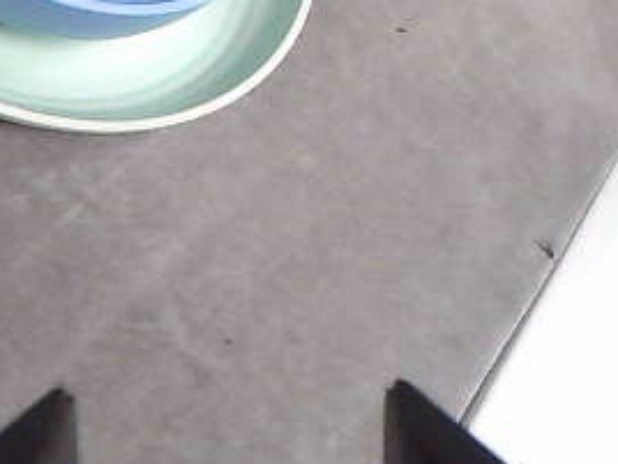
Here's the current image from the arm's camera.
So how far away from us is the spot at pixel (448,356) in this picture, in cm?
Somewhere near 38.4cm.
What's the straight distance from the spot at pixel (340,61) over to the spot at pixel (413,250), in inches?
Close to 3.1in.
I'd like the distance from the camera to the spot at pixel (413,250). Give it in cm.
Close to 39.4cm.
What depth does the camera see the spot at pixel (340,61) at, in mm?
About 409mm.
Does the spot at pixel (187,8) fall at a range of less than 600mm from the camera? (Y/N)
Y
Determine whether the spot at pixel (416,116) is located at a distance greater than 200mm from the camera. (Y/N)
Y
